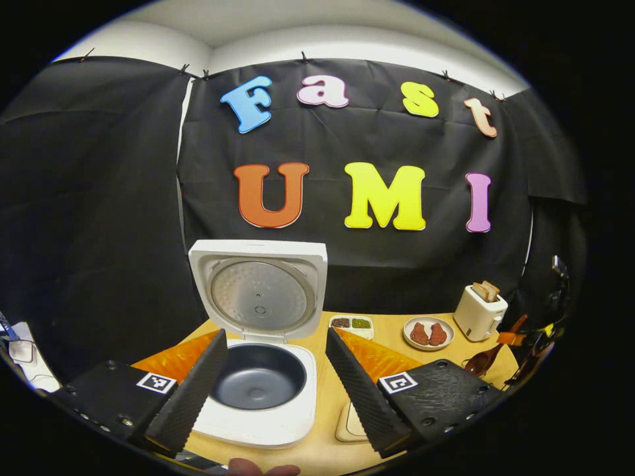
Which is at a greater distance from the camera, the desk seen at column 391, row 327 or the rice cooker seen at column 264, row 390? The desk
What's the depth to the lid seen at column 260, row 291? [centimetres] 32.5 cm
Which one is closer to the lens, the spot at pixel column 325, row 101 or the spot at pixel column 131, row 176, in this image? The spot at pixel column 131, row 176
